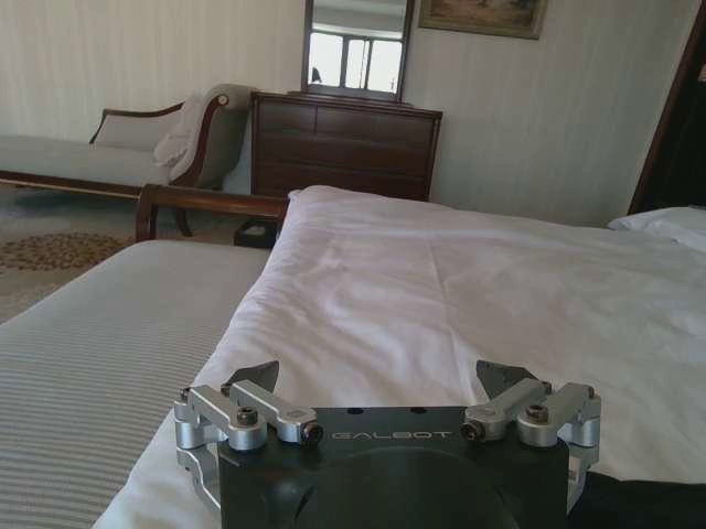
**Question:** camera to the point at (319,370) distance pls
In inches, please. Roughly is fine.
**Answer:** about 19 inches

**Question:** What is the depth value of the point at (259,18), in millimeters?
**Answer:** about 2822 millimeters

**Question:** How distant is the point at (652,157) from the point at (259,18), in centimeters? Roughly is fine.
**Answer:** about 280 centimeters

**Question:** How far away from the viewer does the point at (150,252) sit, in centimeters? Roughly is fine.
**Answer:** about 118 centimeters

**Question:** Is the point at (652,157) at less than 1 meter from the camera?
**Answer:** no

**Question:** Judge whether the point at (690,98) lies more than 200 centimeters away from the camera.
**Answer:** yes

